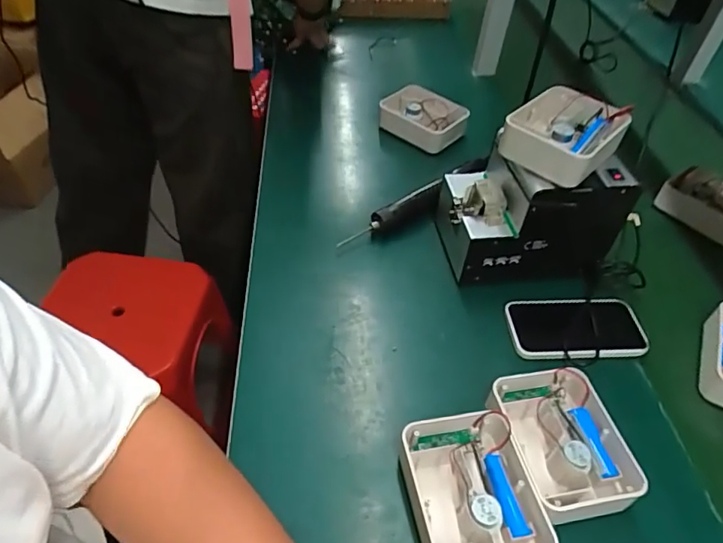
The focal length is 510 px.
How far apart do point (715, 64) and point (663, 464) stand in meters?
1.168

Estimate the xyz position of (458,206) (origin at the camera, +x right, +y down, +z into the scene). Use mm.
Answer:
(118, -79, 620)

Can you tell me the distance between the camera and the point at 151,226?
3.320ft

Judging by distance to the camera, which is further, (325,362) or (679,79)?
(679,79)

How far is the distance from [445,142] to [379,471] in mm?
550

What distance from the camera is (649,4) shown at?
1296mm

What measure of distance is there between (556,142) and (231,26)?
23.32 inches

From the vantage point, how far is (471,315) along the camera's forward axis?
60.3cm

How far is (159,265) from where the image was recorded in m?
1.008

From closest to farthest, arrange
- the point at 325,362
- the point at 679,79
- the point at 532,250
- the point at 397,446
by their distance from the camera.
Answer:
the point at 397,446 < the point at 325,362 < the point at 532,250 < the point at 679,79

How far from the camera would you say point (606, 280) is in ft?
2.063

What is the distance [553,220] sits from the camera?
0.570 meters

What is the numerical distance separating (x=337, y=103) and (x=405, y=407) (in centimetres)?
70.6

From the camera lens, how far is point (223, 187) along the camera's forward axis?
44.06 inches

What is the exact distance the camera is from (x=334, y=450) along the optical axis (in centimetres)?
48.6

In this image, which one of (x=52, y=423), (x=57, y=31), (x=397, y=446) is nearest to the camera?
(x=52, y=423)

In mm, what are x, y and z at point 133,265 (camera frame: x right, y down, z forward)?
(-441, -11, 992)

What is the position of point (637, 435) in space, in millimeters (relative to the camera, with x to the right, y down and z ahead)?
(271, 161, 502)

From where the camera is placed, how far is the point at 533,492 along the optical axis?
0.427 meters

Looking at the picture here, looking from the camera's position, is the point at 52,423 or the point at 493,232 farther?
the point at 493,232

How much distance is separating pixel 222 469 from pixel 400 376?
218 mm

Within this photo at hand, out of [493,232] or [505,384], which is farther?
[493,232]

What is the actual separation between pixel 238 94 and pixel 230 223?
0.343 metres
